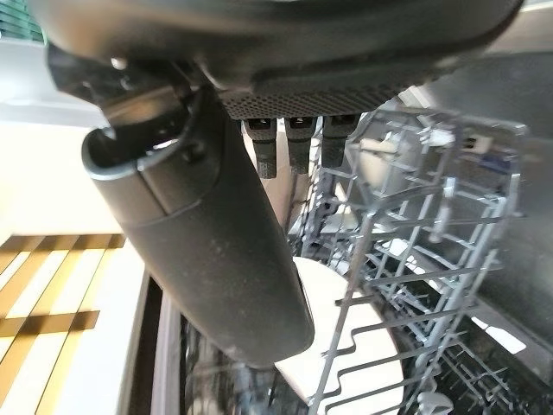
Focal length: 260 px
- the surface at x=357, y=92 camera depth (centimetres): 6.6
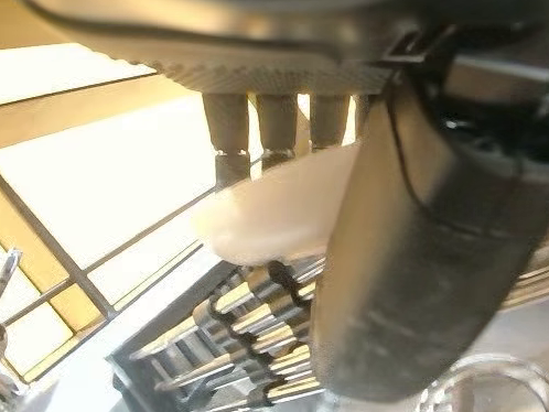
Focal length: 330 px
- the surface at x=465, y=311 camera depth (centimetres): 6.2
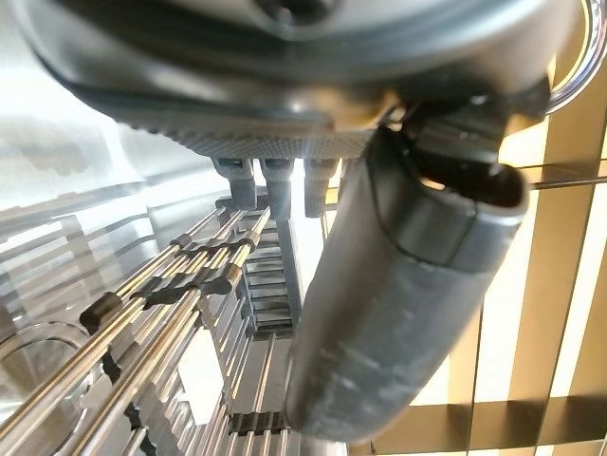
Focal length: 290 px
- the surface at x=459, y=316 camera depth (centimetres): 5.6
